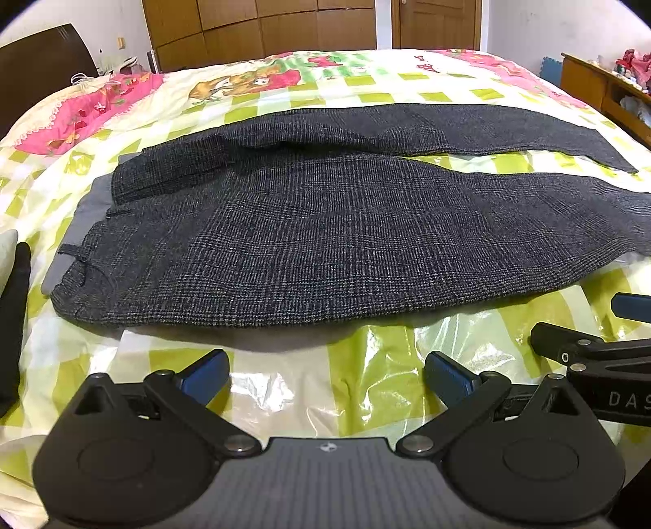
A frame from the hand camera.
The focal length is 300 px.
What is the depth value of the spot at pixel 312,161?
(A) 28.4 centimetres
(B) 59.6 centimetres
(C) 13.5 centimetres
(A)
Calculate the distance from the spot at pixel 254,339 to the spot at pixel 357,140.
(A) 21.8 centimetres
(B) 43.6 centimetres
(A)
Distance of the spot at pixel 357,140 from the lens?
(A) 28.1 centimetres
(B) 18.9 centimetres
(A)
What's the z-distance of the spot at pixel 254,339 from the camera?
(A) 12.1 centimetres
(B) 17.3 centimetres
(B)
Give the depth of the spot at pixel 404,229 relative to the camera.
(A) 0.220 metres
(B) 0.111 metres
(A)
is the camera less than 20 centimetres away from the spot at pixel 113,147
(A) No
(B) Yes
(A)
